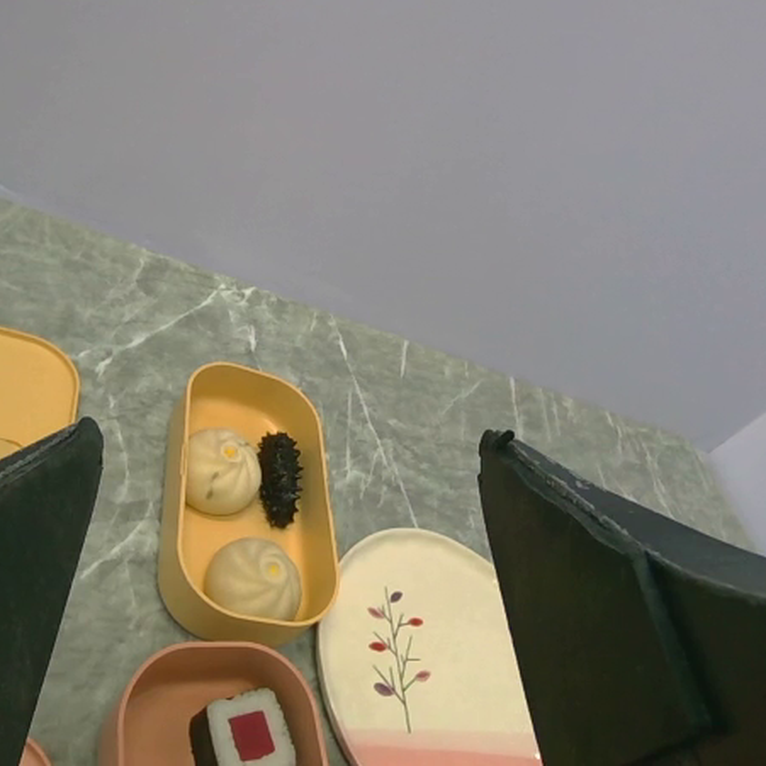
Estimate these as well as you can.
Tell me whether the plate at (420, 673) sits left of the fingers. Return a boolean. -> False
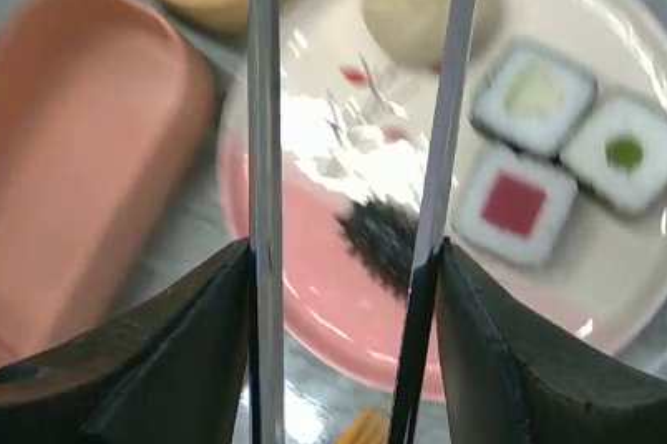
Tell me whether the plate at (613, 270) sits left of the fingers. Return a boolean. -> False
